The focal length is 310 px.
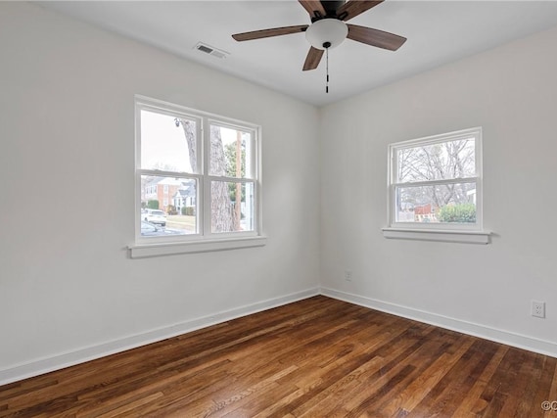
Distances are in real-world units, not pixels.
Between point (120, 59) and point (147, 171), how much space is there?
983 millimetres

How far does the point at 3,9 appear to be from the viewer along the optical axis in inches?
87.5

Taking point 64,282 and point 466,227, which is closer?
point 64,282

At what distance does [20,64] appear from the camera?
228cm

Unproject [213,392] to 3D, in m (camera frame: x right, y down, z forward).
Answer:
(-0.43, 1.23, 2.06)

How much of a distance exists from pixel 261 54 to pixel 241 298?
2.60m

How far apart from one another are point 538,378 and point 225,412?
86.6 inches

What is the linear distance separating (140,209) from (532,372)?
3.43 meters

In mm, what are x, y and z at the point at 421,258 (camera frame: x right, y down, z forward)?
(1575, 549, 3304)

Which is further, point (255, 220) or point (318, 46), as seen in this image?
point (255, 220)

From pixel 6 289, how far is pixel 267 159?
8.76ft

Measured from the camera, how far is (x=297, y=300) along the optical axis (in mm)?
4095

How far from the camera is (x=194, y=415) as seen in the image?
1.83 metres

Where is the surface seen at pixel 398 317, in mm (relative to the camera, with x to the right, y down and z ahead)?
(1363, 1228, 3402)

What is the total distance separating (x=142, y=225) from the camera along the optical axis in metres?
2.88

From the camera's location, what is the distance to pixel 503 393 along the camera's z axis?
1966 millimetres

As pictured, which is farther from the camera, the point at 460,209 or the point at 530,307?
the point at 460,209

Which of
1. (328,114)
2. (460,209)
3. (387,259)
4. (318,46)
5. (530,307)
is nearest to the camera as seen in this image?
(318,46)

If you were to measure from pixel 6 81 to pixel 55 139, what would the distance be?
457 millimetres

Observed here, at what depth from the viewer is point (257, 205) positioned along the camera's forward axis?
377cm

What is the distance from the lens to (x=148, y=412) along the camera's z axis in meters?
1.86

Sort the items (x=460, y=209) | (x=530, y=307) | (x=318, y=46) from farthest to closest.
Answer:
(x=460, y=209)
(x=530, y=307)
(x=318, y=46)

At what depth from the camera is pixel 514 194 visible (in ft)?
8.73
